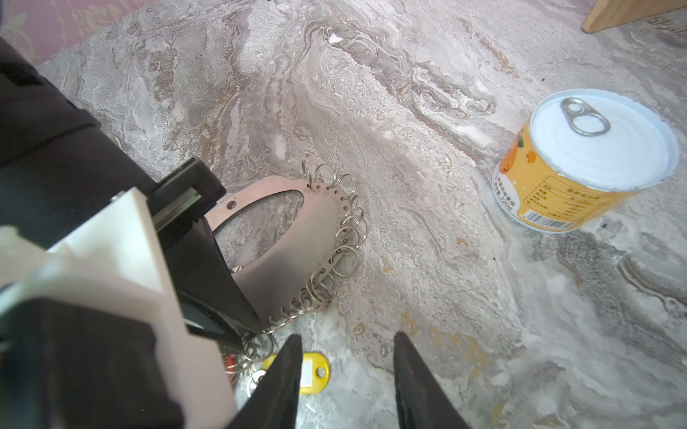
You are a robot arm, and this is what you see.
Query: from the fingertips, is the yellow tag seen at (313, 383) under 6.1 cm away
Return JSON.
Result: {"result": false}
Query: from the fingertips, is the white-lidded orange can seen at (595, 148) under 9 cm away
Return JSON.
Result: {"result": false}
